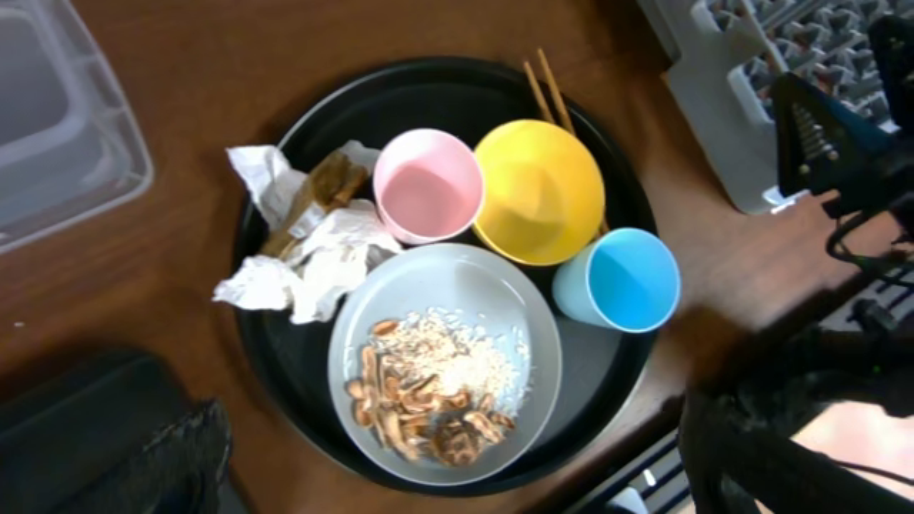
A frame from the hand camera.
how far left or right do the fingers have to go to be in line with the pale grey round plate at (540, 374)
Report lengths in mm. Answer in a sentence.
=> Measured left/right from the fingertips, the pale grey round plate at (540, 374) sits 70 mm right.
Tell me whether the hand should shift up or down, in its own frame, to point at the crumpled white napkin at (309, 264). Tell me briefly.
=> The gripper should go down.
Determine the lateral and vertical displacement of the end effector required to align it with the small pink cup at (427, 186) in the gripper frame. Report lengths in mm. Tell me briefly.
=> Move 24 mm left and 40 mm down.
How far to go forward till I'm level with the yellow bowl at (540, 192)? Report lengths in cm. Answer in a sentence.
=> Ignoring sideways offset, the yellow bowl at (540, 192) is ahead of the fingertips along the gripper's axis by 33.6 cm.
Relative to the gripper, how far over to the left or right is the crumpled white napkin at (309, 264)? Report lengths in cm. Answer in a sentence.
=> The horizontal offset in the image from the tool tip to the crumpled white napkin at (309, 264) is 10.4 cm left.
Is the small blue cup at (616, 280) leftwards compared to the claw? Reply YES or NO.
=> NO.
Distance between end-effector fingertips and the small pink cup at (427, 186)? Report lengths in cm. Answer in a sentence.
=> The distance separating the small pink cup at (427, 186) from the fingertips is 29.2 cm.
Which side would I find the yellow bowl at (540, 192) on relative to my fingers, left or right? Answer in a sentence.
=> Relative to the end effector, the yellow bowl at (540, 192) falls on the right.
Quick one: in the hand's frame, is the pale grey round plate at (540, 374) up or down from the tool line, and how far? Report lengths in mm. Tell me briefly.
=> Move the gripper 189 mm down.
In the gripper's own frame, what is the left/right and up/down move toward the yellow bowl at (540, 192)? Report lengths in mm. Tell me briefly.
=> Move the gripper 75 mm right and 60 mm down.
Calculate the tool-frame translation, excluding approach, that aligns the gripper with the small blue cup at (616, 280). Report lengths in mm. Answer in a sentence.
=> It's 136 mm right and 121 mm down in the gripper's frame.
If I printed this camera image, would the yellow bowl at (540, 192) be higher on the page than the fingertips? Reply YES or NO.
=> YES.
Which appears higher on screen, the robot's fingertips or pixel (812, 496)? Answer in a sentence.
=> In the 2D image, the robot's fingertips appear higher than pixel (812, 496).
